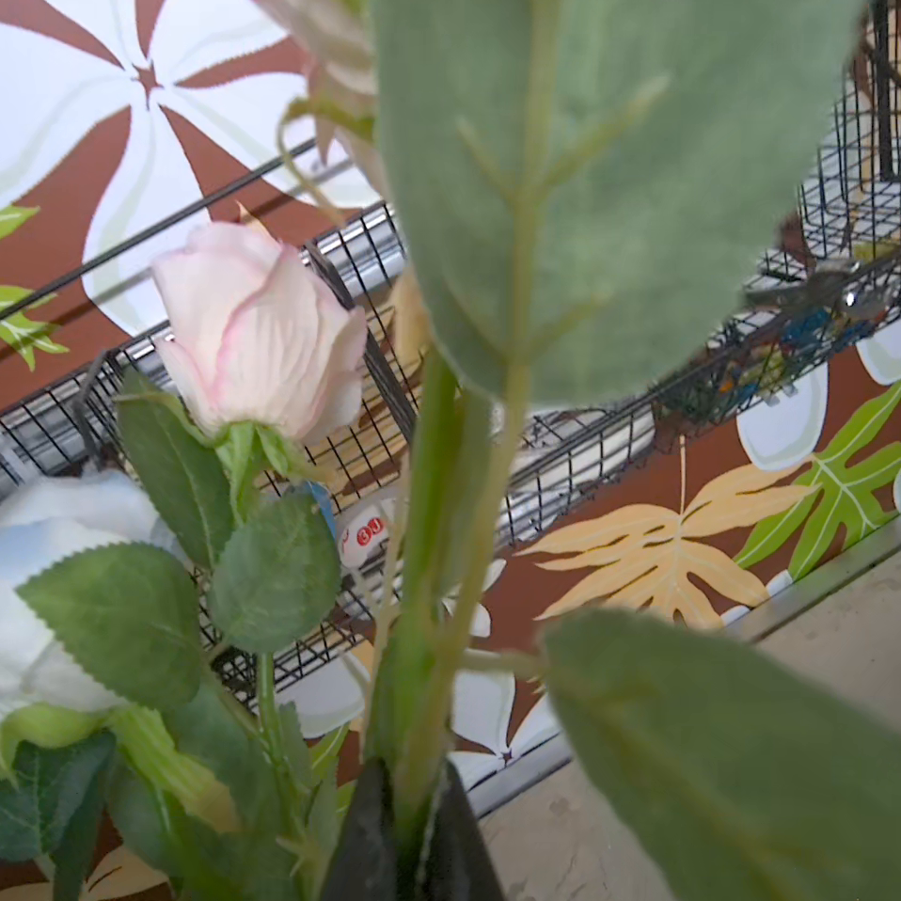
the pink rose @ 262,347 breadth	2.2 inches
